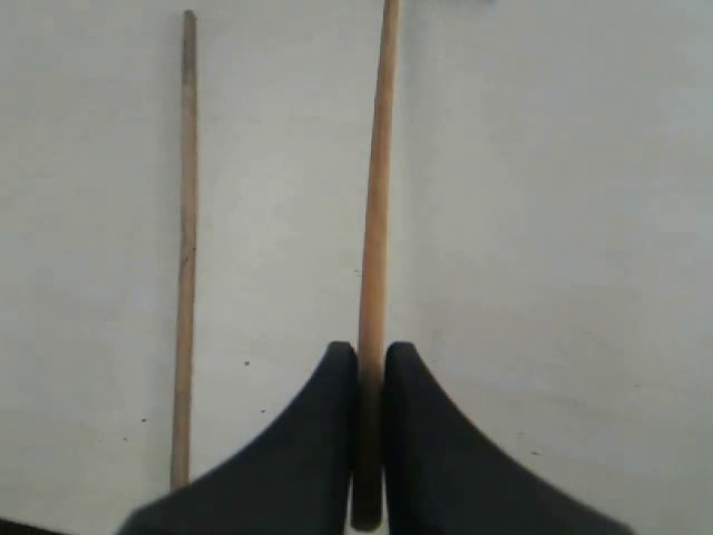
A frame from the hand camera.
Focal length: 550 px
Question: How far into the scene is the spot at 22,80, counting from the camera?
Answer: 287 millimetres

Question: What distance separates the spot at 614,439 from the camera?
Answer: 252 millimetres

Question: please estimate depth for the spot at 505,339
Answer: 260 millimetres

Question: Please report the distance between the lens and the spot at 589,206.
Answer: 273 millimetres

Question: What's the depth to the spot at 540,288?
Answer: 265 millimetres

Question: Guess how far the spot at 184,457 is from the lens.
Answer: 253 millimetres

